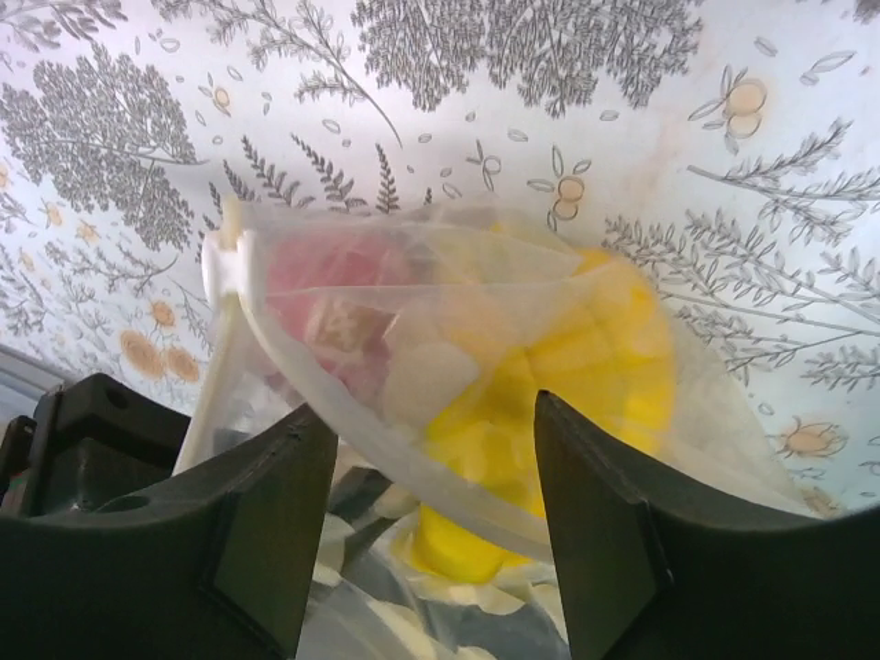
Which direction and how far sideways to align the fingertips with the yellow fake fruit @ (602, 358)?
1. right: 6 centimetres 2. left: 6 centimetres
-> 1
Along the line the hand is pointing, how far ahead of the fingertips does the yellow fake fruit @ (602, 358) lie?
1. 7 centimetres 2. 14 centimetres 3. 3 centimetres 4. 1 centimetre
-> 3
